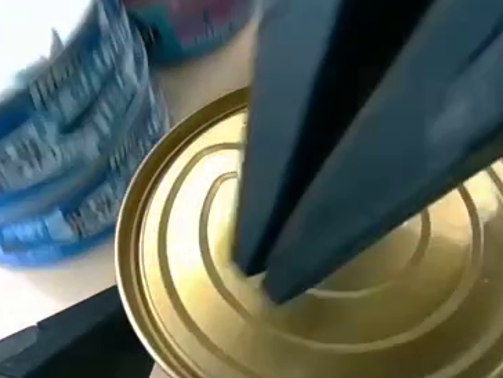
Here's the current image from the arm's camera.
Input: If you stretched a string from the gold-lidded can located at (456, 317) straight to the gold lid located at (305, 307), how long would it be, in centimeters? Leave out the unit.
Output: 2.6
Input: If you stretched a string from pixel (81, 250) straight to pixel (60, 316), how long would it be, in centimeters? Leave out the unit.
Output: 6.4
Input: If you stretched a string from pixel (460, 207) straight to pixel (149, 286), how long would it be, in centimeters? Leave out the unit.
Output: 5.9
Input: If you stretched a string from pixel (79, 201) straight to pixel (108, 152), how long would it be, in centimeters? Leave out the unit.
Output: 1.6
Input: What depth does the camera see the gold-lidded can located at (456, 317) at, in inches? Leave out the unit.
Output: 2.8
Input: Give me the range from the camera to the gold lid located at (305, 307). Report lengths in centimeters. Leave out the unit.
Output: 7.6
